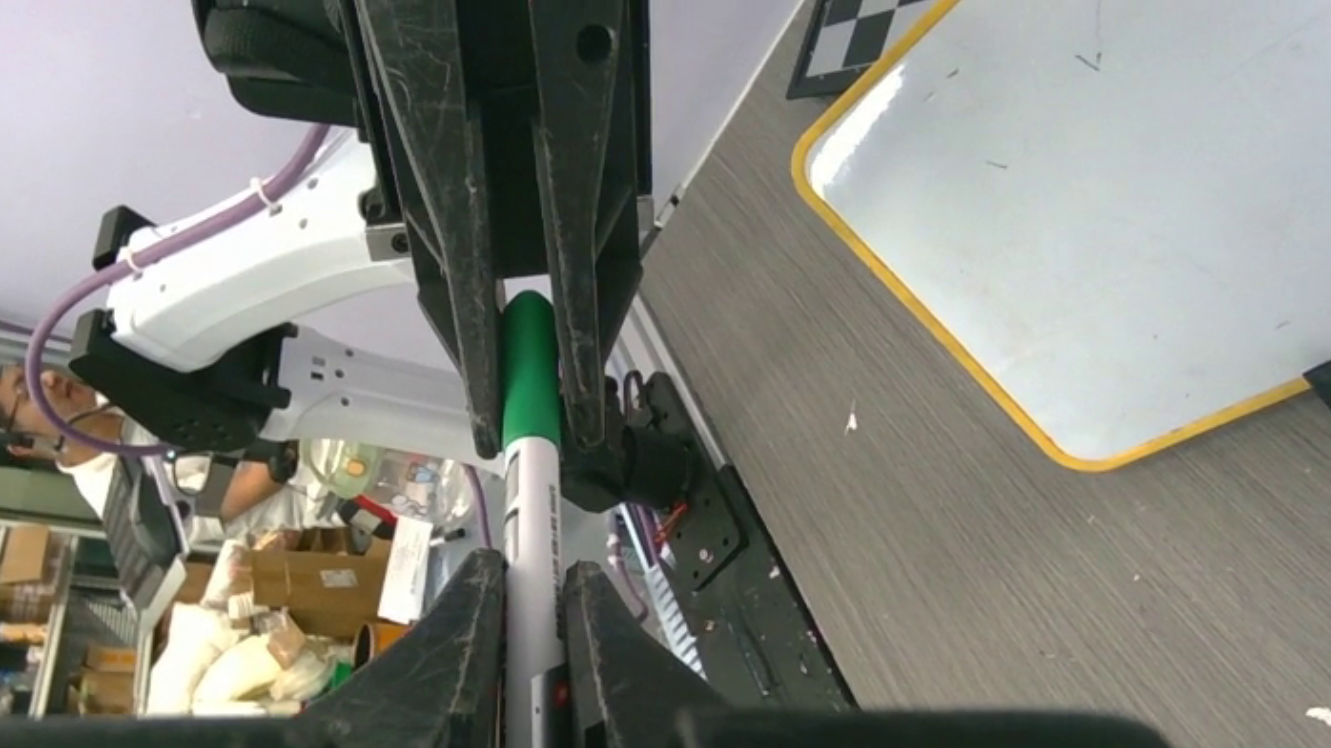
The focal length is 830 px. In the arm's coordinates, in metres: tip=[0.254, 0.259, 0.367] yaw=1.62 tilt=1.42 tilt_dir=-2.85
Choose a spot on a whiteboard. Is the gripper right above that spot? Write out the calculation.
Whiteboard: at (1084, 168)
Going straight down, the gripper lands at: (1294, 701)
Error right in the picture ≈ 0.030 m, after correcting for the viewing angle (in raw pixels, the point is left of the landing spot)
Error up in the picture ≈ 0.188 m
Picture right, in the arm's axes = (cos(yaw), sin(yaw)) = (cos(1.62), sin(1.62)) = (-0.049, 0.999)
Picture up, in the arm's axes = (-sin(yaw), cos(yaw)) = (-0.999, -0.049)
Move = error right × picture right + error up × picture up = 0.030 × (-0.049, 0.999) + 0.188 × (-0.999, -0.049) = (-0.189, 0.021) m
New position = tip + move = (0.254, 0.259) + (-0.189, 0.021) = (0.065, 0.280) m
Distance to move = √((-0.189)² + 0.021²) = 0.190 m
Lined up (within 0.02 m)? 0.190 ≥ 0.02, so no
